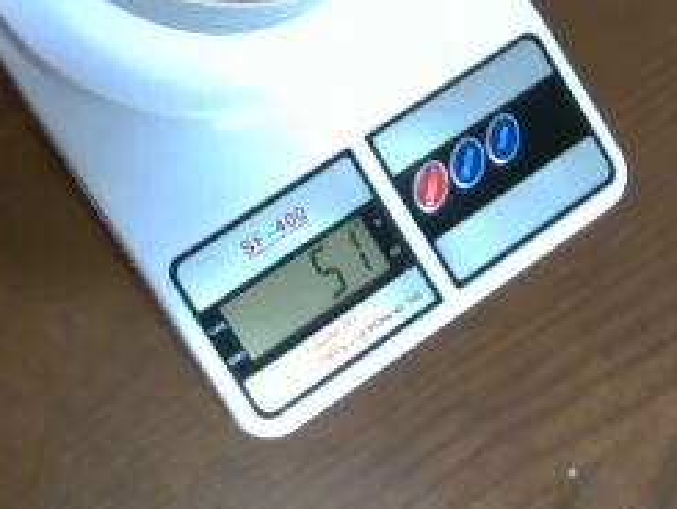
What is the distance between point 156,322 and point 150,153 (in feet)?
0.17

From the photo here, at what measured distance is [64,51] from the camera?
0.25m

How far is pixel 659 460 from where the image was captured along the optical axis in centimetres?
30.9

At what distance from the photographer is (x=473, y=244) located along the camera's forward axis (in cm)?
28.9

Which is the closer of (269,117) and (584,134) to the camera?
(269,117)

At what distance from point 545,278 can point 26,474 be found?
7.05 inches

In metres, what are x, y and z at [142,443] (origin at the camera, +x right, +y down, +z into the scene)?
(-0.060, 0.058, 0.269)

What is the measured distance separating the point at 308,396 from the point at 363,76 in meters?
0.10

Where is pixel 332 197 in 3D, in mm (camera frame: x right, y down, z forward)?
(-3, -17, 275)

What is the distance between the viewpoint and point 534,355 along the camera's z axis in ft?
1.00

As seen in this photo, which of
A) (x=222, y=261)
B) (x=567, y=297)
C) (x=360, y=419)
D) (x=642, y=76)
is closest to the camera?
(x=222, y=261)

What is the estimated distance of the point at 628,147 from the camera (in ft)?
1.07

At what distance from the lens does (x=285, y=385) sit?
26.6 centimetres

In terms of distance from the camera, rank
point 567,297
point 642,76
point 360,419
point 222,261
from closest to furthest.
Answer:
1. point 222,261
2. point 360,419
3. point 567,297
4. point 642,76

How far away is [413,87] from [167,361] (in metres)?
0.11

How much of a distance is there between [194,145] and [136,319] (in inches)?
2.25

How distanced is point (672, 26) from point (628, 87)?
3.0 cm

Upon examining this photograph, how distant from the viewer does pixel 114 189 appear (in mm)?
258

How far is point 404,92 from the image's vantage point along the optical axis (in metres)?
0.28

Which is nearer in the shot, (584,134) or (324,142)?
(324,142)

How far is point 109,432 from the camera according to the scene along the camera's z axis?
0.27m

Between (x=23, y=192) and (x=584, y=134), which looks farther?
(x=584, y=134)

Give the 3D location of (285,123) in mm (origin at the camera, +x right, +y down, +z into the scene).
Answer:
(-17, -39, 272)
